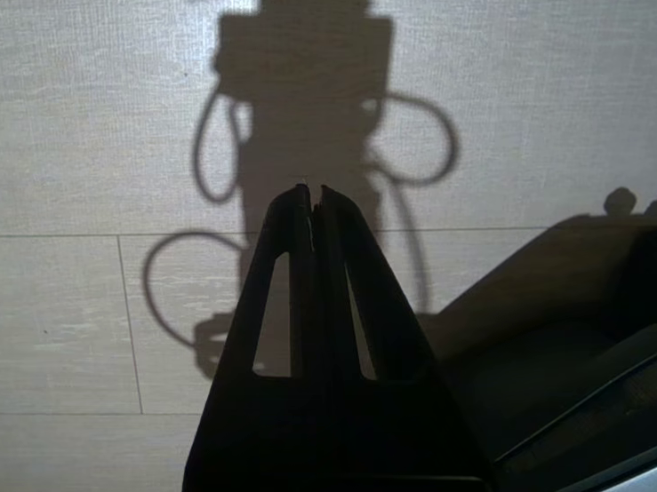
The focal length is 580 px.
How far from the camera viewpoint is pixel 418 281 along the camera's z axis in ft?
1.74

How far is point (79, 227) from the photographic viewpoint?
18.81 inches

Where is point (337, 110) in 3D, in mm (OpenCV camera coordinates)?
(6, -108, 460)

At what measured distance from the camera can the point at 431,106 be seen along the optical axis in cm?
46.5

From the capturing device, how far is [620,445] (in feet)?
1.05

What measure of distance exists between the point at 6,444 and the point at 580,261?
1.952ft

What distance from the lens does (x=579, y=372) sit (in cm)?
37.7

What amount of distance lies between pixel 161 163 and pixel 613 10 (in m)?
0.37

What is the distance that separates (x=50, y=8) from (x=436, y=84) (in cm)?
30.1

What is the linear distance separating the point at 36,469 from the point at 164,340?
22.8 centimetres

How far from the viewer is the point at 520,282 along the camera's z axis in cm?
53.9

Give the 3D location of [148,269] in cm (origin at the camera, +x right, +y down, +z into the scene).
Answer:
(-16.1, 2.1, 50.0)

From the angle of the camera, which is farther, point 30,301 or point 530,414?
point 30,301

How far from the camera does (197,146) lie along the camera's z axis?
459 millimetres

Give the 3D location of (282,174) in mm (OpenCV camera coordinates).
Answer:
(-40, -59, 476)

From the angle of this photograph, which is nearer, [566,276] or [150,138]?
[150,138]

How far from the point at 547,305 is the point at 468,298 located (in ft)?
0.24

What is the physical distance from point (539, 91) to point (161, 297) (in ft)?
1.19

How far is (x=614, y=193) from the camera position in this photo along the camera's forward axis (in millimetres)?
511

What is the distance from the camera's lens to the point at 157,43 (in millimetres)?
424

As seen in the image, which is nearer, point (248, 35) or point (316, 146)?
point (248, 35)

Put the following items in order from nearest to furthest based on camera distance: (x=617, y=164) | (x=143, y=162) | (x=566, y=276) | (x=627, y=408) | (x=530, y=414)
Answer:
(x=627, y=408), (x=530, y=414), (x=143, y=162), (x=617, y=164), (x=566, y=276)

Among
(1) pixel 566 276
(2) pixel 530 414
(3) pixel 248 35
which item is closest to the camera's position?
(2) pixel 530 414
